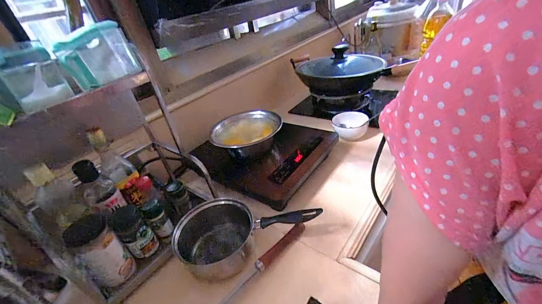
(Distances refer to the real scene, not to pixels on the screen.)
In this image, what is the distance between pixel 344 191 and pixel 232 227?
0.29 metres

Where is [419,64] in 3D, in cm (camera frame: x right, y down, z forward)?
(10.6, -6.2, 17.6)

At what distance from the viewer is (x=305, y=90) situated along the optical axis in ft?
3.61

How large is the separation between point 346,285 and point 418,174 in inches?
12.94

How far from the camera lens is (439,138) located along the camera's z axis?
169 millimetres

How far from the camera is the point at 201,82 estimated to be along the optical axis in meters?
0.84

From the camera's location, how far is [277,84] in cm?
107.0

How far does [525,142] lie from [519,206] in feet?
0.15

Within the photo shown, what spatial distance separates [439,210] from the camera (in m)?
0.19

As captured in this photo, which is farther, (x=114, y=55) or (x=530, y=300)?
(x=114, y=55)

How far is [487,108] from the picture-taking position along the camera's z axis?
0.14 m

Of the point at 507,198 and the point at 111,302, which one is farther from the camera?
the point at 111,302

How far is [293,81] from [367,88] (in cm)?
32.1

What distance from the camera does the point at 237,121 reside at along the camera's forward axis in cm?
77.1

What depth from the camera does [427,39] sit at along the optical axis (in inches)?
41.84

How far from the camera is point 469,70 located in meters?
0.14

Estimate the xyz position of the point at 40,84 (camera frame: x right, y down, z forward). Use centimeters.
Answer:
(-38.6, -11.4, 41.3)

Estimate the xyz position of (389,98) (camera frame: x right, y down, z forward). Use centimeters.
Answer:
(47.3, -21.4, 98.5)

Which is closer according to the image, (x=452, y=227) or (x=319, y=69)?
(x=452, y=227)

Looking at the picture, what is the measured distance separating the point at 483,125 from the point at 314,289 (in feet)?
1.29

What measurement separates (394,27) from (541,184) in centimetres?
136.8

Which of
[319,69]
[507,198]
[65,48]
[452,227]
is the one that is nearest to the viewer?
[507,198]

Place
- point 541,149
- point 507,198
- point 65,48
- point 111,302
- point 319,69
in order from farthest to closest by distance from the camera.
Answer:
point 319,69 → point 111,302 → point 65,48 → point 507,198 → point 541,149
